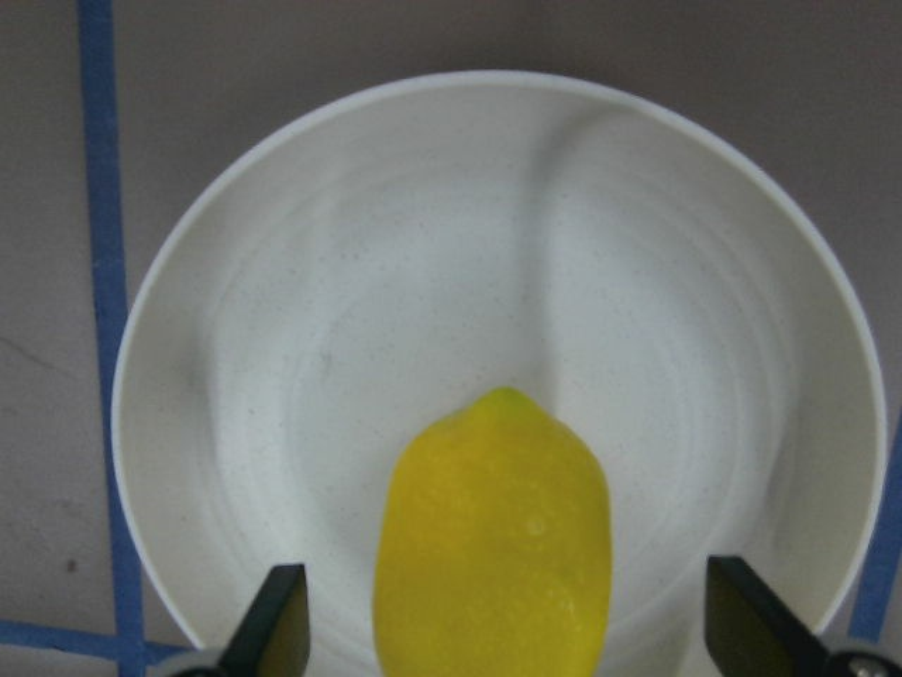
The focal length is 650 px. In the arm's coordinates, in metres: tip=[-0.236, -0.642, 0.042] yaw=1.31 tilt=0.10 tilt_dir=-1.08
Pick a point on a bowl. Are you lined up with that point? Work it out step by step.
Bowl: pixel (453, 236)
Spot straight below the gripper: (502, 576)
Offset right in the picture ≈ -0.014 m
Offset up in the picture ≈ 0.082 m
Picture right, in the arm's axes = (cos(yaw), sin(yaw)) = (cos(1.31), sin(1.31)) = (0.258, 0.966)
Picture up, in the arm's axes = (-sin(yaw), cos(yaw)) = (-0.966, 0.258)
Move = offset right · picture right + offset up · picture up = -0.014 · (0.258, 0.966) + 0.082 · (-0.966, 0.258) = (-0.083, 0.008) m
New position = tip + move = (-0.236, -0.642) + (-0.083, 0.008) = (-0.319, -0.634) m
Length of the move = √((-0.083)² + 0.008²) = 0.083 m
Lined up (within 0.02 m)? 0.083 ≥ 0.02, so no
